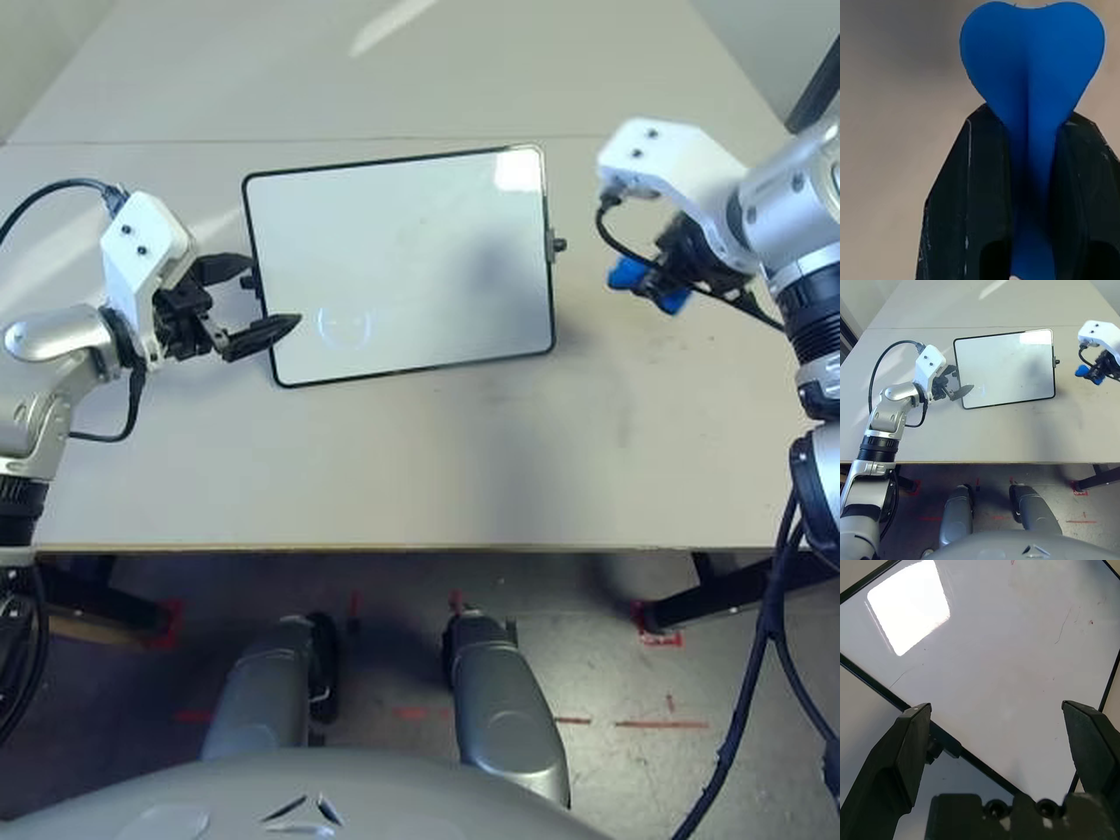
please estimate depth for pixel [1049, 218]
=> 11.1 cm
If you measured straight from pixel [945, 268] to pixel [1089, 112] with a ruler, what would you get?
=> 12.1 cm
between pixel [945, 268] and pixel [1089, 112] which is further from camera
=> Pixel [1089, 112]
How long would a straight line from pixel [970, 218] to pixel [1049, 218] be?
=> 3.4 cm
